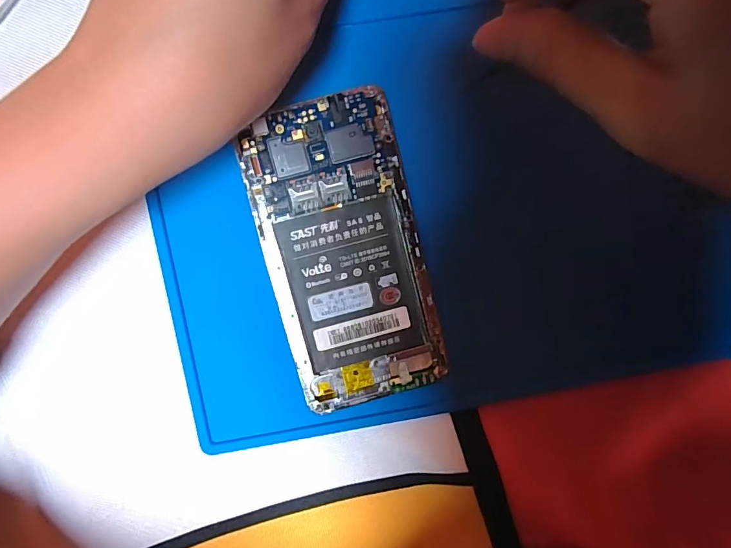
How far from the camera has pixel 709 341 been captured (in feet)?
0.786

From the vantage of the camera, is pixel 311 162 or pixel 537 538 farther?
pixel 537 538

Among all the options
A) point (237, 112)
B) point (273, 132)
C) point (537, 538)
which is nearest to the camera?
point (237, 112)

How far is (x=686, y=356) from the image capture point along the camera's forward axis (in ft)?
0.791

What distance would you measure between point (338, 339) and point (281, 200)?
2.76 inches

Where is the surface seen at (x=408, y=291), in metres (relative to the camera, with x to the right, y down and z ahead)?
(0.020, 0.008, 0.207)

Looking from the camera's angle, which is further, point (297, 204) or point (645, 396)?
point (645, 396)

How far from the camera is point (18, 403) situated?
197 mm

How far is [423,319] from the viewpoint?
0.209 metres

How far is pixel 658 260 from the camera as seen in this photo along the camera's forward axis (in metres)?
0.229

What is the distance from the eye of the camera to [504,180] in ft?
0.702

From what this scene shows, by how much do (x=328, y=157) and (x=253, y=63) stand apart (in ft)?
0.218

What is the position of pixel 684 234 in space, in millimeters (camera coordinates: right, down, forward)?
(157, -20, 225)

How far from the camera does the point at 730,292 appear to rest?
0.235 m

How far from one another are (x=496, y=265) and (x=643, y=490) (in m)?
0.147

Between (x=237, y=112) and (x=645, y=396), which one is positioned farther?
(x=645, y=396)

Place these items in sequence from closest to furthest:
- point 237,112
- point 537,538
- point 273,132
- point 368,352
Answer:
point 237,112 < point 273,132 < point 368,352 < point 537,538

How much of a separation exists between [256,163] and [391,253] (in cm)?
7.3

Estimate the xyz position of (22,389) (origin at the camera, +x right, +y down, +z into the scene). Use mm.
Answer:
(-162, 54, 196)

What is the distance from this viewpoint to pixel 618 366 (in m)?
0.237

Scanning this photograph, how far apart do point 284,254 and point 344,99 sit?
0.241 feet

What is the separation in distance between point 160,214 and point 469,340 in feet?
0.527

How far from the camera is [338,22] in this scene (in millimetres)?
189
